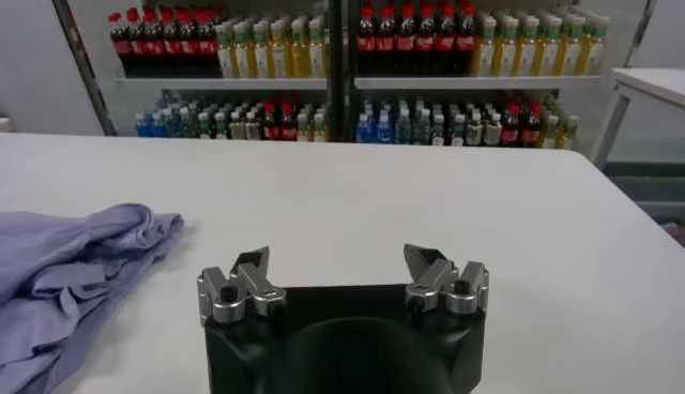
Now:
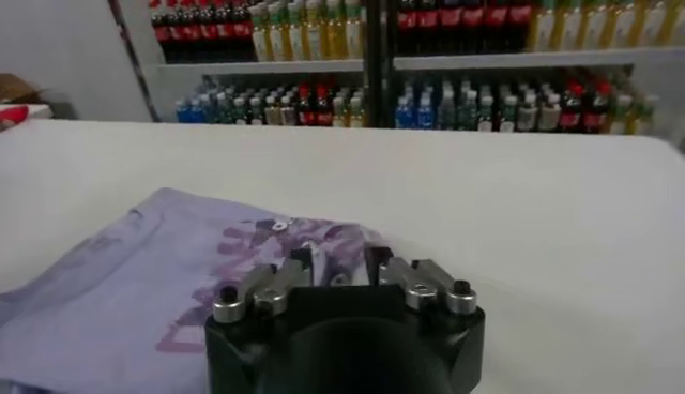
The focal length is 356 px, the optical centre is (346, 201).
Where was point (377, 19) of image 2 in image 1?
[339, 42]
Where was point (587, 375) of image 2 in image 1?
[526, 322]
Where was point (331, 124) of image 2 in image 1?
[295, 139]
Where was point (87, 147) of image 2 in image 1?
[67, 159]
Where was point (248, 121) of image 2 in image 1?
[213, 136]
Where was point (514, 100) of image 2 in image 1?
[462, 118]
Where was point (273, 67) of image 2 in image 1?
[238, 84]
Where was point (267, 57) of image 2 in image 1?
[232, 74]
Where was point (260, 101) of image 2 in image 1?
[225, 116]
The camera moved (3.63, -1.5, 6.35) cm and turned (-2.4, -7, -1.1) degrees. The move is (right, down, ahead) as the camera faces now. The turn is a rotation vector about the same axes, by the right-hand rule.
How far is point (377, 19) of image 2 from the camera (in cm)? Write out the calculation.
Same point in image 1: (339, 42)
Lens distortion: small
Corrected for the turn = (339, 42) rotated by (2.4, 7, 1.1) degrees = (386, 23)
Shift in x = 386 - 377 = 9 px, too small to triangulate
Estimated depth ≈ 113.4 cm
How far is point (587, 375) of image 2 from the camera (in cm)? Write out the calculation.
Same point in image 1: (526, 322)
Lens distortion: small
Corrected for the turn = (526, 322) rotated by (2.4, 7, 1.1) degrees = (579, 318)
Shift in y = 318 - 375 = -57 px
Pixels from centre = 318 - 201 = 117 px
Depth = (focal length × move down - pixels from centre × move ahead) / shift = (356 × (-1.5) - 117 × 6.35) / (-57) = (-534 - 742.95) / (-57) = -1276.95 / (-57) = 22.4 cm
